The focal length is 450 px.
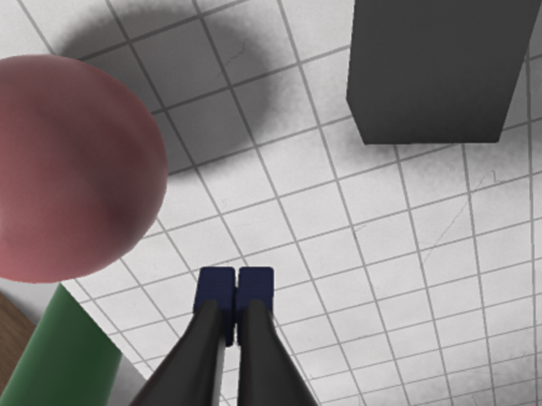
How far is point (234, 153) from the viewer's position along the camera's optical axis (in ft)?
0.565

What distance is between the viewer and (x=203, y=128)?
6.53 inches

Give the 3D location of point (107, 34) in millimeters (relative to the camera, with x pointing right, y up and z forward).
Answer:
(-53, 55, 145)

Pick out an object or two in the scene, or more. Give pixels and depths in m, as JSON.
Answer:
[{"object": "ball", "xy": [38, 168], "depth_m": 0.105}, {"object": "block", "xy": [447, 6], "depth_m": 0.109}]

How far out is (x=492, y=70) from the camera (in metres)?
0.119

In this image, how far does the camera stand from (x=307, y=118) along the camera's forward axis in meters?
0.164

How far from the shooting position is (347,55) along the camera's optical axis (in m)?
0.150

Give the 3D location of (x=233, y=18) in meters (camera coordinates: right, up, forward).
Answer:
(-0.012, 0.060, 0.143)

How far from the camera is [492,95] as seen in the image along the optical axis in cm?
12.3

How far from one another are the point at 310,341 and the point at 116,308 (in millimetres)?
100

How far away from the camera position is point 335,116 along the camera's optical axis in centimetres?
16.4

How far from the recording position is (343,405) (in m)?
0.277

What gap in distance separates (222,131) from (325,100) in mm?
40
